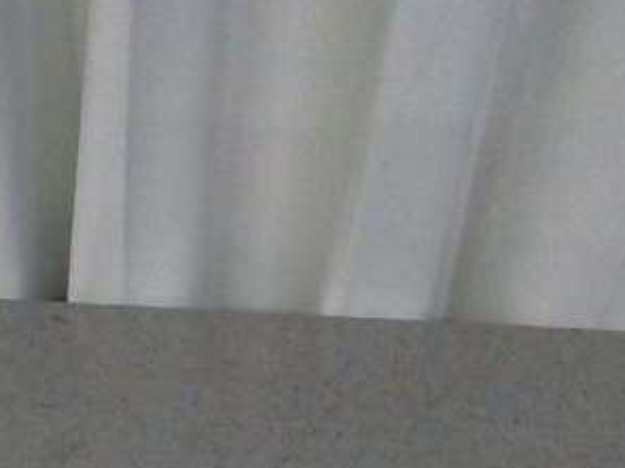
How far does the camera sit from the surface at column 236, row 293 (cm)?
Somewhere near 68.2 cm.

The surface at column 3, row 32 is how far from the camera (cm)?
55.9 cm, roughly.

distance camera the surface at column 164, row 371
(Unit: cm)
Somewhere near 58.5 cm.

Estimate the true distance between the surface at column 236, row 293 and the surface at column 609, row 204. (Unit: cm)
Somewhere around 28.1 cm.

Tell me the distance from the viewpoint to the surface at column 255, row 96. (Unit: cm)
60.8 cm, roughly.

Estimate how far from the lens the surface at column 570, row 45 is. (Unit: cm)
It's about 60.1 cm away.

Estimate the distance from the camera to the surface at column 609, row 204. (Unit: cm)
About 64.9 cm.

